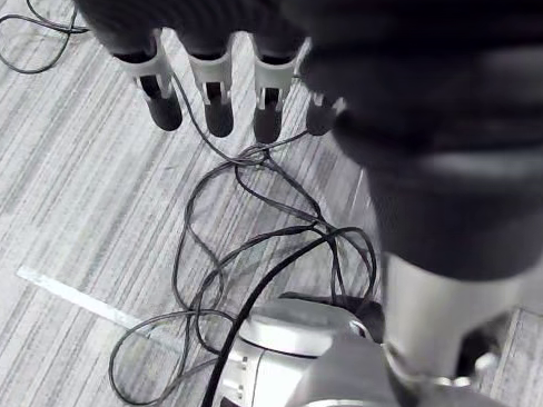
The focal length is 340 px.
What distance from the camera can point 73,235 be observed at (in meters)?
0.570

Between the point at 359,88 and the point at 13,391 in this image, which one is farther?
the point at 13,391

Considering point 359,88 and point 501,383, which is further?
point 501,383

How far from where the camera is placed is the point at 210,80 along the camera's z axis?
0.138m

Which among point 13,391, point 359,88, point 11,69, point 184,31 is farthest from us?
point 11,69

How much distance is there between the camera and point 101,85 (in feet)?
2.058

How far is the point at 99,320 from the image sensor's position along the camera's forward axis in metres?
0.543

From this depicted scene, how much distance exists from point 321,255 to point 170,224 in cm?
26.2

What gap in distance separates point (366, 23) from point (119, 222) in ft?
1.960

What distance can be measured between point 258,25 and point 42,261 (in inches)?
24.86

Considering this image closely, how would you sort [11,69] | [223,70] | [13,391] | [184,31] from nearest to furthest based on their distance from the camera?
[184,31] < [223,70] < [13,391] < [11,69]

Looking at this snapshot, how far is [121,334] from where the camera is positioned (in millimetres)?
539

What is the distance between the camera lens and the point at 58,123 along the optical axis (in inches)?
24.04

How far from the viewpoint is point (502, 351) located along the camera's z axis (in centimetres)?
54.4

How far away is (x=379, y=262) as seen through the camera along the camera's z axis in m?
0.560

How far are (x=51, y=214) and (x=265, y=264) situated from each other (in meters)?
0.380

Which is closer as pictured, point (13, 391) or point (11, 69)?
point (13, 391)

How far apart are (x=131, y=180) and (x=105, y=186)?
0.155 ft

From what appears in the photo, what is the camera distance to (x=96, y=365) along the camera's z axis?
0.529 meters

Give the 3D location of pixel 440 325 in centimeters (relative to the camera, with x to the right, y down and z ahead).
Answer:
(5.9, 4.3, 12.2)

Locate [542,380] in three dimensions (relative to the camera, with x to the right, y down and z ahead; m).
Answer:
(0.419, 0.274, 0.539)

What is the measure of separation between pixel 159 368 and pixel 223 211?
0.263 metres

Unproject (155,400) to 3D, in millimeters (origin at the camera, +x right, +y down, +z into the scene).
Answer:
(-178, 299, 521)
